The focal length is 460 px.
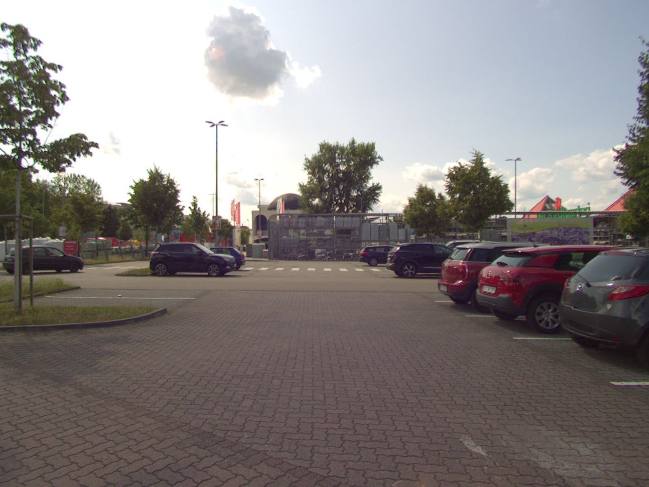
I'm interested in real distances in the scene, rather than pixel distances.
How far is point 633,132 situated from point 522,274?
622 cm

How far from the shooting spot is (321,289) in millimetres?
15730

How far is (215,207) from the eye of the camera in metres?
40.7

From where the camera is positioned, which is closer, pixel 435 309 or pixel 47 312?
pixel 47 312

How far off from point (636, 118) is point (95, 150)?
12408 mm

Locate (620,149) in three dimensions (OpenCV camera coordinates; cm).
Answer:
(773, -243, 1289)

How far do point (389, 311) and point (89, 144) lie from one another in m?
7.53

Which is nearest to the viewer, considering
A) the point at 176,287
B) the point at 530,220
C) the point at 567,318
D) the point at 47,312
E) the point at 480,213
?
the point at 567,318

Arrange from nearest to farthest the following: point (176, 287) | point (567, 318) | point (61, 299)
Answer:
point (567, 318), point (61, 299), point (176, 287)

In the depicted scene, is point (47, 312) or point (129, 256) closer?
point (47, 312)

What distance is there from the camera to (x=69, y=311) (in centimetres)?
920

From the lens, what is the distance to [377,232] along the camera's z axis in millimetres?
47764

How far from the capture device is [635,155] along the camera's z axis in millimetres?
12153

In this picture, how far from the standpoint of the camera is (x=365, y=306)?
38.9 ft

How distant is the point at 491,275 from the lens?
8.92 meters

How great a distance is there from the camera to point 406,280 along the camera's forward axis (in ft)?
69.5

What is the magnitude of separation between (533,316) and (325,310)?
14.7ft

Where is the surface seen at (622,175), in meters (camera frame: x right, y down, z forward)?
(7.54, -1.70, 12.49)

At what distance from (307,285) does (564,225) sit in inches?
1560

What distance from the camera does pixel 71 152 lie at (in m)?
8.39

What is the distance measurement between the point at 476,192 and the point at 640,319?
1897 cm

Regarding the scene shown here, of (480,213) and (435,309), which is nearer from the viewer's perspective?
(435,309)

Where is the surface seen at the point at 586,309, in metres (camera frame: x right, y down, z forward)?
(3.44, 0.85, 6.47)
